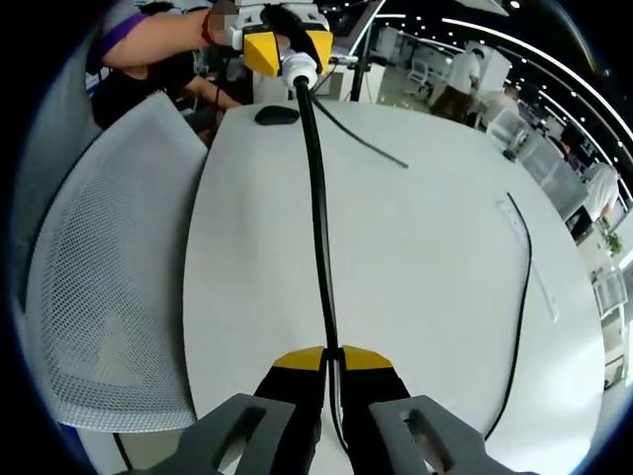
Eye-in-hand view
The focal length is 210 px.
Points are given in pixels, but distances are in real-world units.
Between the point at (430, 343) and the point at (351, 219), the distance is eighteen centimetres.
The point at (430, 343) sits nineteen centimetres from the camera.
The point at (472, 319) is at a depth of twenty centimetres.
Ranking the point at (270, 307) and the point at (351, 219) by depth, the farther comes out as the point at (351, 219).
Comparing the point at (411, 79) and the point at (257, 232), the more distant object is the point at (411, 79).
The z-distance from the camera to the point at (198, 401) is thirteen centimetres.
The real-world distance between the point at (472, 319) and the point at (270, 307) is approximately twenty-four centimetres.
